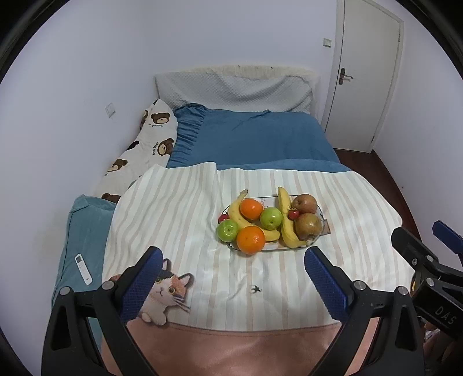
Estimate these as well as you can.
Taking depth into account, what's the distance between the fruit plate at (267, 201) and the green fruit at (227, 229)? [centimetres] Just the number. 15.7
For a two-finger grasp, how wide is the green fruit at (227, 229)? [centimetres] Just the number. 5.0
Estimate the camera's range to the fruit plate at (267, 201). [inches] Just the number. 19.5
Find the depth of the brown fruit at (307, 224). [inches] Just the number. 14.8
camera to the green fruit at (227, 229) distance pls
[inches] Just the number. 15.9
